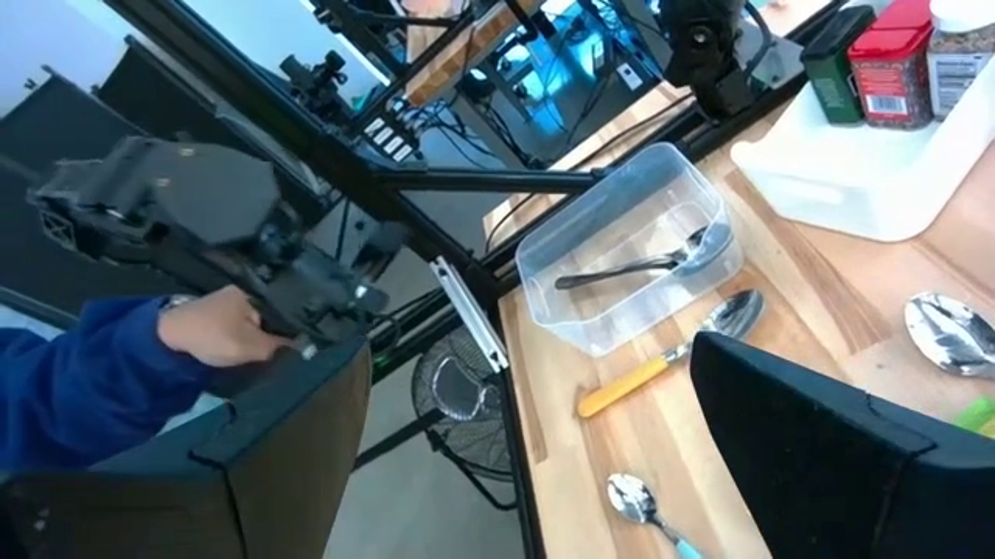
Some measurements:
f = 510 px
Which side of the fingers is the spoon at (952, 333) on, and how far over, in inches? Right 11 inches
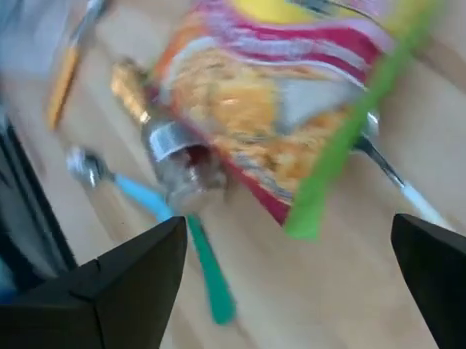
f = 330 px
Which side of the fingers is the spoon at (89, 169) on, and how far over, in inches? Left 7 inches
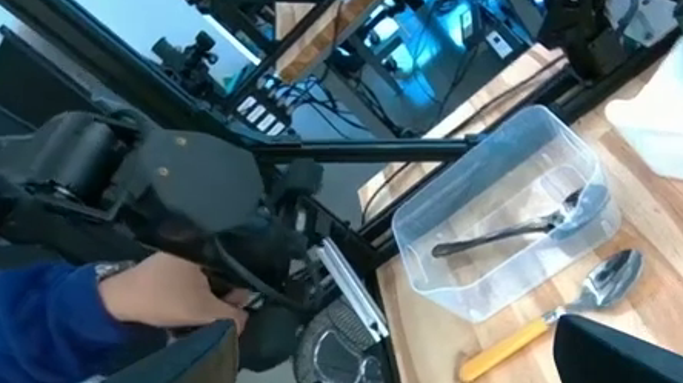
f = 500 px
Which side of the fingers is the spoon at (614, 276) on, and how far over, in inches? Right 8 inches
